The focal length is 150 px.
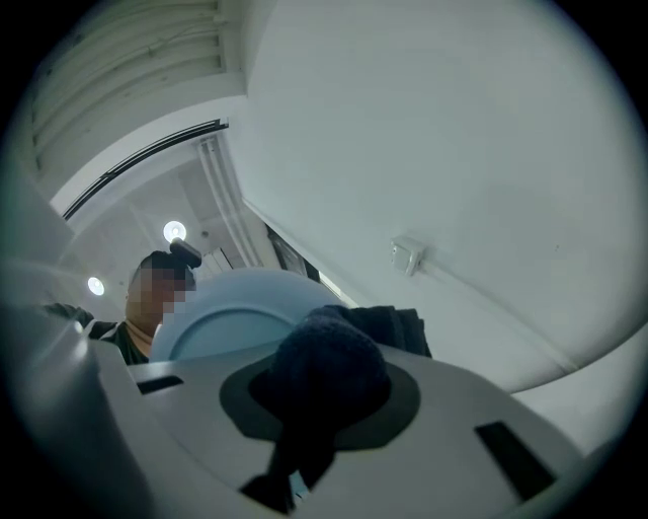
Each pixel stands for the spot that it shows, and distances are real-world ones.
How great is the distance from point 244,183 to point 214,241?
253.4 cm

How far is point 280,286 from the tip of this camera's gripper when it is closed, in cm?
4.8

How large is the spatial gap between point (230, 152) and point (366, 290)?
119.13 inches

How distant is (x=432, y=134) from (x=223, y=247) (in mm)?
4828

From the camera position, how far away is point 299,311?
120mm

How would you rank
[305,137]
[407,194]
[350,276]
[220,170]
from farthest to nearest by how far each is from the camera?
[220,170] > [350,276] > [305,137] > [407,194]

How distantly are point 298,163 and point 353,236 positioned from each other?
44.0 centimetres

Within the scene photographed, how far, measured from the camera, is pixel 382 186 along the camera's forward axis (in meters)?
0.368

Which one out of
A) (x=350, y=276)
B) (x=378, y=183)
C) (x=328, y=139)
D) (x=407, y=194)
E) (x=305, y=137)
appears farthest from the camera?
(x=350, y=276)

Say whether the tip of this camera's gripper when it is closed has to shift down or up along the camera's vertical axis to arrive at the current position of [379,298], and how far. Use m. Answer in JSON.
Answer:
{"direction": "down", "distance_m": 0.105}

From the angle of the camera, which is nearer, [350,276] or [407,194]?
[407,194]

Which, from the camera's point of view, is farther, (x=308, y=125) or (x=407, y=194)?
(x=308, y=125)

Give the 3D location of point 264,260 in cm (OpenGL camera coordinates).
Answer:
(-167.4, -2.1, -395.6)

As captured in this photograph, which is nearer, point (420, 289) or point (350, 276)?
point (420, 289)

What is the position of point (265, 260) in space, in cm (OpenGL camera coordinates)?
(-165.1, -2.1, -397.2)

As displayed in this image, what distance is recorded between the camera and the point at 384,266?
498mm

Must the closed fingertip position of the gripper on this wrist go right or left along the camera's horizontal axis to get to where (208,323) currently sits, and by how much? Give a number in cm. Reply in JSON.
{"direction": "left", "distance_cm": 10.2}

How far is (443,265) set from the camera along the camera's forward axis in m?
0.319

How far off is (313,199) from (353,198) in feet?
0.882

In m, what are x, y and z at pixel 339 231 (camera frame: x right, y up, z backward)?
(0.053, 0.115, -0.627)

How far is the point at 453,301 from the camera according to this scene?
32.4cm

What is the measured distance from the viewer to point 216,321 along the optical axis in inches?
4.51

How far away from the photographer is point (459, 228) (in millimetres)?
256

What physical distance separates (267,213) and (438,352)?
1750 mm

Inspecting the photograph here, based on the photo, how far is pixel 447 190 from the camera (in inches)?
9.60

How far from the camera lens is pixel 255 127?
82.4 centimetres

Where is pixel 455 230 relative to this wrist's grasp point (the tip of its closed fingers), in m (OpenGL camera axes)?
(0.278, 0.114, -0.158)
